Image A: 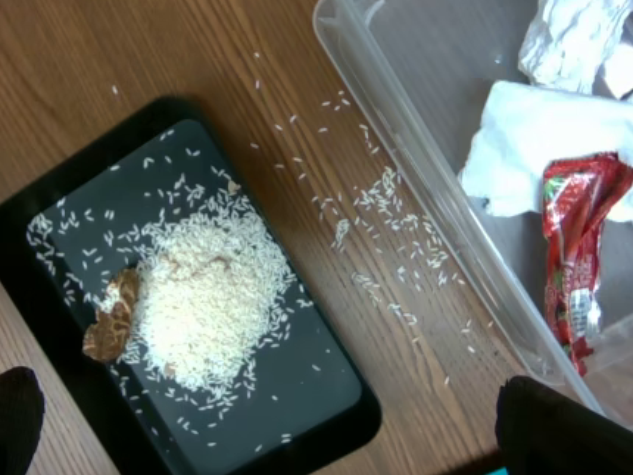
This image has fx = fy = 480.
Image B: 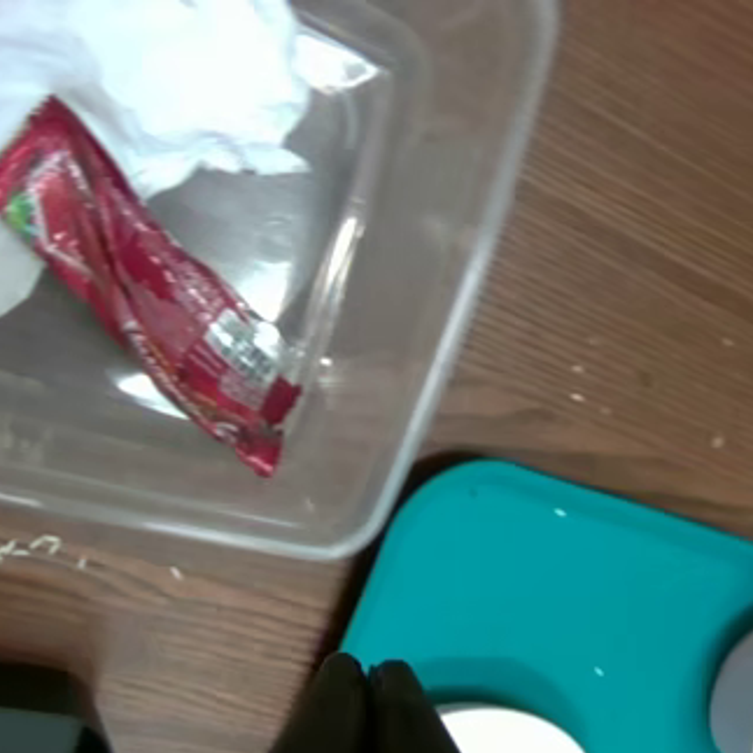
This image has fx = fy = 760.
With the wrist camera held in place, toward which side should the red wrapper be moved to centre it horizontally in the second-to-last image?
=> left
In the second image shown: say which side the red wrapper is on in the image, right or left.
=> left
